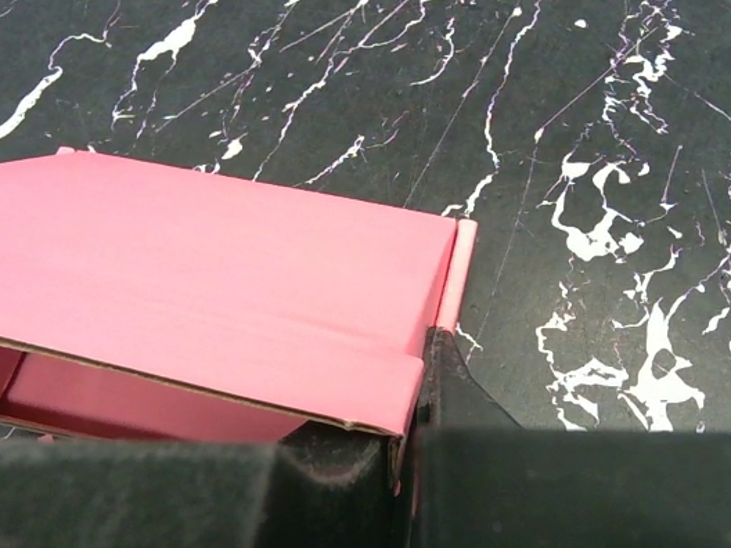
[request] What depth would a depth sensor at the camera report for the point at (x=532, y=259)?
[reply] Its depth is about 7.5 in.
[request] Which lies at a shorter distance from the camera: the point at (x=506, y=494) or the point at (x=673, y=42)?
[reply] I'd say the point at (x=506, y=494).
[request] distance from camera to the point at (x=78, y=233)?
[reply] The depth is 5.2 in.
[request] How much distance separates the camera from the point at (x=485, y=462)?
[reply] It's roughly 1.3 in from the lens.
[request] Please report the distance between the lens and the point at (x=699, y=251).
[reply] Around 7.1 in.
[request] Determine whether the point at (x=147, y=292) is located at a distance greater than 3 in from the camera. Write 1 for yes and 0 for no.
[reply] 1
